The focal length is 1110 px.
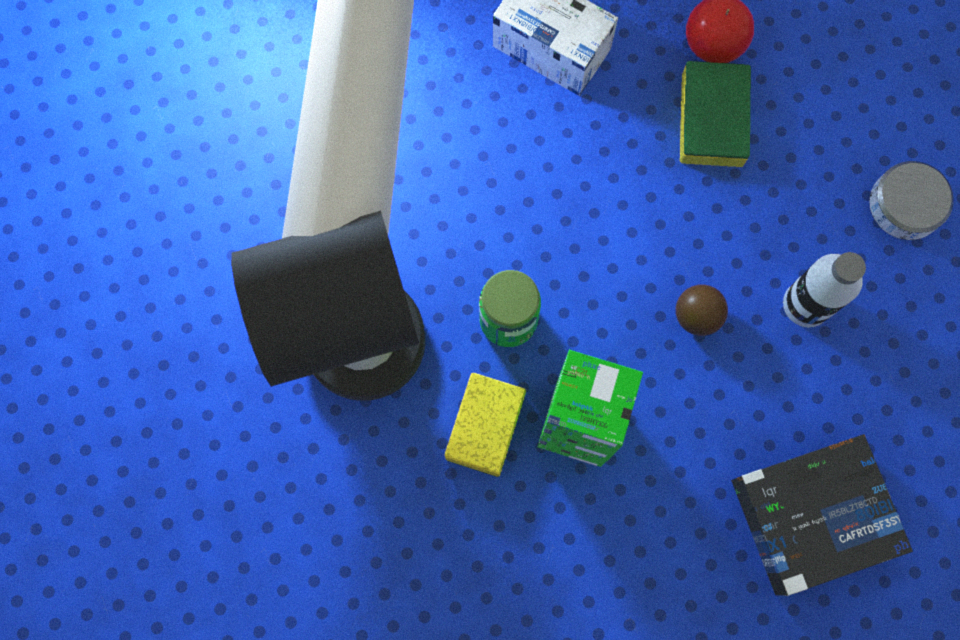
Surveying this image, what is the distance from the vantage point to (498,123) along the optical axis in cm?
130.3

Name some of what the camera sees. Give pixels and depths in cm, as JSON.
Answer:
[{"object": "can", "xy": [911, 200], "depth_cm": 124.3}, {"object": "bottle", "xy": [824, 289], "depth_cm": 113.5}]

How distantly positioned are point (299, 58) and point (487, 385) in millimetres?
460

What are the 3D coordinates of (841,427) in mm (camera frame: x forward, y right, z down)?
(1220, 396, 118)

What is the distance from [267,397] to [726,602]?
0.542 m

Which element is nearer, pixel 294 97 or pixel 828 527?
pixel 828 527

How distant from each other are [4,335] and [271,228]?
32.0cm

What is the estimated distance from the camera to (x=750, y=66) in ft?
4.212

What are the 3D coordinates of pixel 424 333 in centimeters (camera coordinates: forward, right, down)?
(121.9, -6.1, 1.5)

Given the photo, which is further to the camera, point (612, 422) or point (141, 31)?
point (141, 31)

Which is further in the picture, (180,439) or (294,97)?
(294,97)

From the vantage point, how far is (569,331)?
124.6cm

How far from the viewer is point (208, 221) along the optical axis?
1.277m

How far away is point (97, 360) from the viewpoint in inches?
48.84

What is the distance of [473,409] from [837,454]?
1.259 ft

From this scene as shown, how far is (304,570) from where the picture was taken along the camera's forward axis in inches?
46.75

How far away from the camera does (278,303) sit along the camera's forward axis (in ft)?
2.526

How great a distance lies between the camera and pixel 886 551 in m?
1.140
